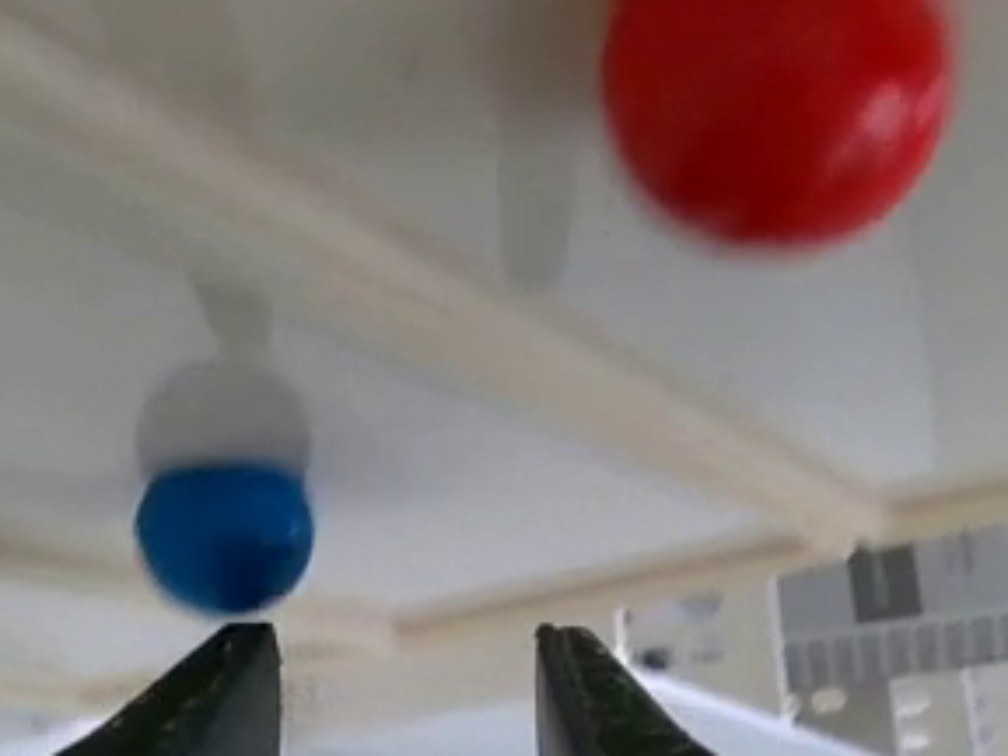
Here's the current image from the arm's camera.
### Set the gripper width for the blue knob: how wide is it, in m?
0.018 meters

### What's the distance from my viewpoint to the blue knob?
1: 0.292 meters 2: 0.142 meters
2

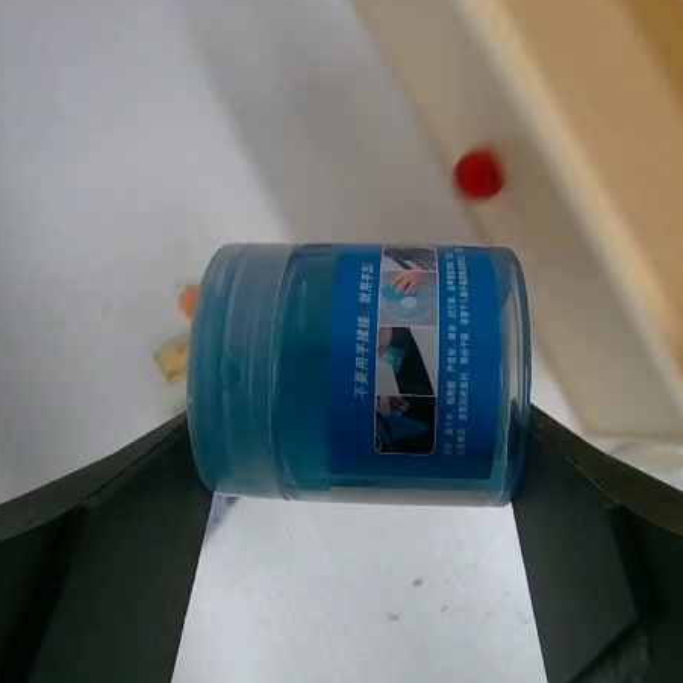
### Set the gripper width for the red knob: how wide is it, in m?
0.017 meters

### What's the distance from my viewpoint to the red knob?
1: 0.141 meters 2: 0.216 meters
2

